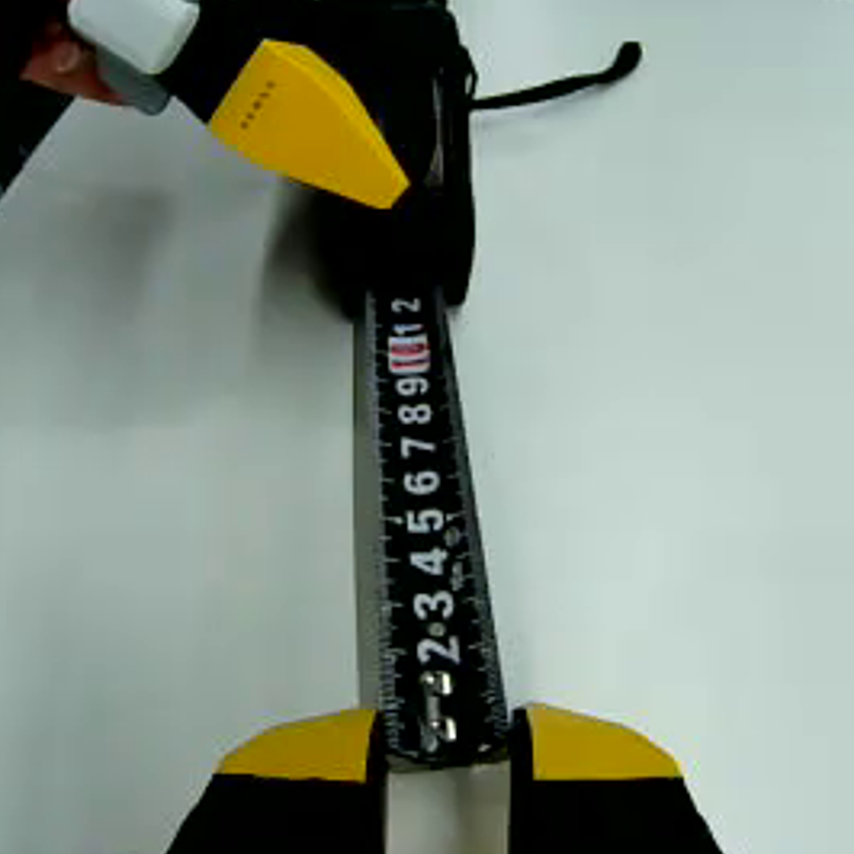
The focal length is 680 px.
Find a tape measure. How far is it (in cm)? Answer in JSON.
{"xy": [438, 691], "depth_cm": 11.2}
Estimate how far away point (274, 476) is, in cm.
17.2
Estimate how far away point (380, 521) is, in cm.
13.9
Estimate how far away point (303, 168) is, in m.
0.161
